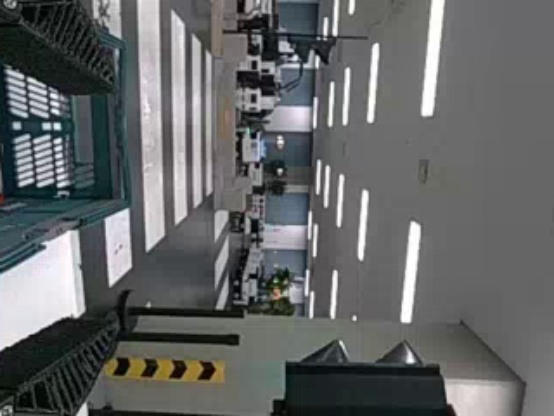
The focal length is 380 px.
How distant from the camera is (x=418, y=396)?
1700 mm

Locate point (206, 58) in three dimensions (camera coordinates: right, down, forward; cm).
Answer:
(-106.1, -225.9, 558.7)

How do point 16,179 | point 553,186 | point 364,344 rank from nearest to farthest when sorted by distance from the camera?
point 16,179 → point 553,186 → point 364,344

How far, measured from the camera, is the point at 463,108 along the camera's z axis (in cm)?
331.0

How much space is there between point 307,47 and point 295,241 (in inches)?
293.18

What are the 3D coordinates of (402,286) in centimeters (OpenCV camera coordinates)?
(152.0, 96.0, 464.0)

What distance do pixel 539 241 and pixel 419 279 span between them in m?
1.886

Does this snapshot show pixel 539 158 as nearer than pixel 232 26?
Yes

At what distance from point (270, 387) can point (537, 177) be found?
2130 millimetres

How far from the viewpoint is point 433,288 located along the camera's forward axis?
3779 millimetres

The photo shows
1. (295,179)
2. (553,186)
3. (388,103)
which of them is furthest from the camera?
(295,179)

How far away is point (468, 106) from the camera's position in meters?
3.224

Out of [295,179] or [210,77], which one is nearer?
[210,77]

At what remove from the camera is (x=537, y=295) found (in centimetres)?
233.6

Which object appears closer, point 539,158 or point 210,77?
point 539,158

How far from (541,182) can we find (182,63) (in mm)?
3594

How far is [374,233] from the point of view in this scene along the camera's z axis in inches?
235.15

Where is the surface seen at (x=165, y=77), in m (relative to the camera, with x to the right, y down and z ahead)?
(-1.087, -1.272, 3.584)

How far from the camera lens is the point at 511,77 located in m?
2.657

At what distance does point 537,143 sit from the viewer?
7.794ft

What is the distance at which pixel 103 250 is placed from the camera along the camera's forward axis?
7.753 ft

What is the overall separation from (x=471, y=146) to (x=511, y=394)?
6.052ft

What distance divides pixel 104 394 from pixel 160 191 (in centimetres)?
178.4
